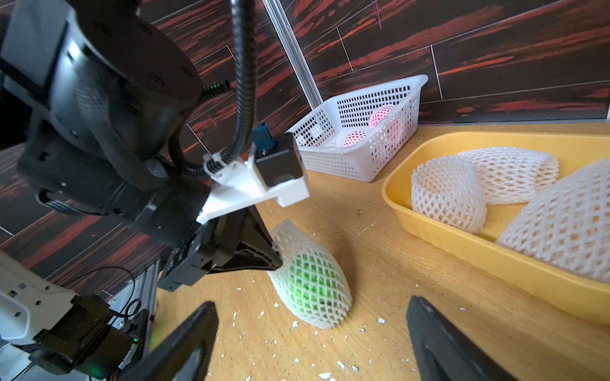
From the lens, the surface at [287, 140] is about 15 centimeters away.
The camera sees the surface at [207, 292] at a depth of 44 centimeters.
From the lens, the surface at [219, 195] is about 17 centimeters away.
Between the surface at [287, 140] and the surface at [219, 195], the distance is 7 centimeters.
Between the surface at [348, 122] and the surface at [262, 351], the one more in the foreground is the surface at [262, 351].
